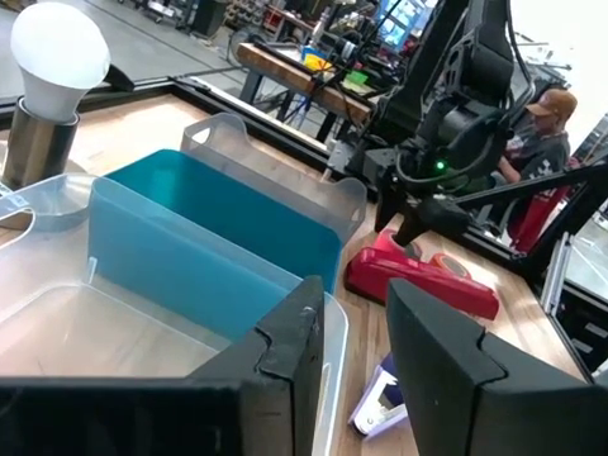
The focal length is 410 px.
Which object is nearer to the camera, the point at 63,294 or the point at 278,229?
the point at 63,294

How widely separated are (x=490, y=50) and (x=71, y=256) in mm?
482

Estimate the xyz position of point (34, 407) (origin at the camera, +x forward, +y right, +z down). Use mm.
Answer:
(36, -23, 16)

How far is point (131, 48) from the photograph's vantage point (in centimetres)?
342.5

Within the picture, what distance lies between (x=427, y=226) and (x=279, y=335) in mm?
477

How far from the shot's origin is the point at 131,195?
27.9 centimetres

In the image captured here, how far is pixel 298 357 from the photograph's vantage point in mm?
65

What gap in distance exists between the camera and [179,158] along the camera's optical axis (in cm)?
39.1

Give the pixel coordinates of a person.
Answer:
(545,114)

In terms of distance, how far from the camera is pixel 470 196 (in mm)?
723

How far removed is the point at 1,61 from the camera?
264.7cm

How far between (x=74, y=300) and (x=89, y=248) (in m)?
0.038

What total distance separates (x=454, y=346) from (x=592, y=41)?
4.397 meters

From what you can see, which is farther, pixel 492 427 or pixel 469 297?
pixel 469 297

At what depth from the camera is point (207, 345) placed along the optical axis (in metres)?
0.304

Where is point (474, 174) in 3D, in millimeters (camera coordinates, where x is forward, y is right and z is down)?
(459, 194, -61)

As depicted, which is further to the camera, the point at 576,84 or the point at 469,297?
the point at 576,84

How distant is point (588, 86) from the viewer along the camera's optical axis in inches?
135.99
